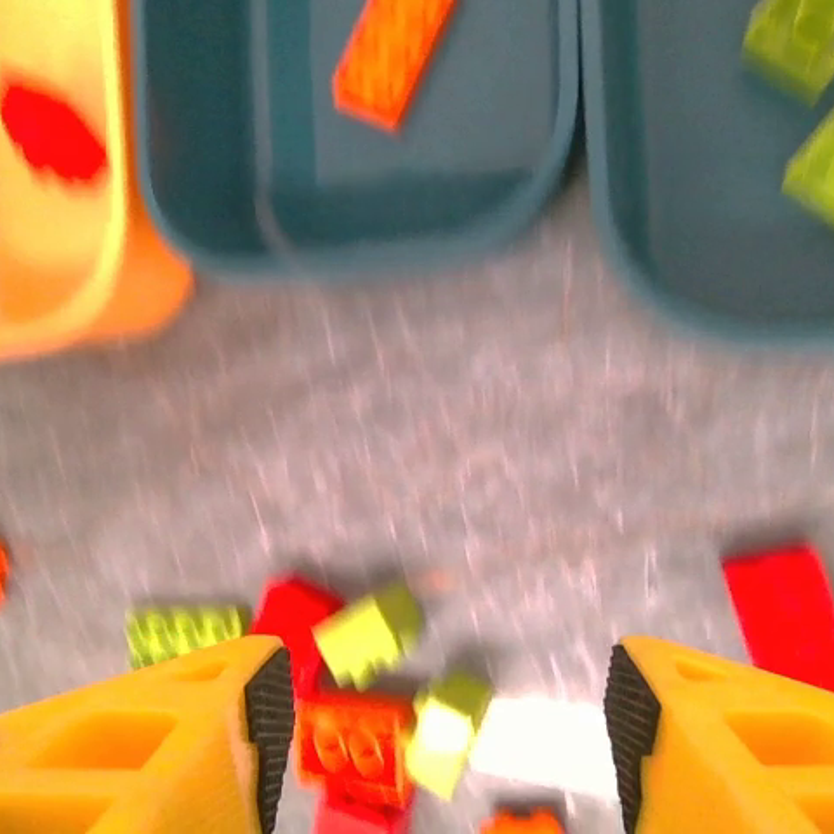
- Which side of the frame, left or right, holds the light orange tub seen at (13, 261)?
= left
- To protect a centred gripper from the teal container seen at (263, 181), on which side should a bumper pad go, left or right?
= left
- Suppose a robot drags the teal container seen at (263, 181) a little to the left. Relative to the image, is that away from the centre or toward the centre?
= away from the centre
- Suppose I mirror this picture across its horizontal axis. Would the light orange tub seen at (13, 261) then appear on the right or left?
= left
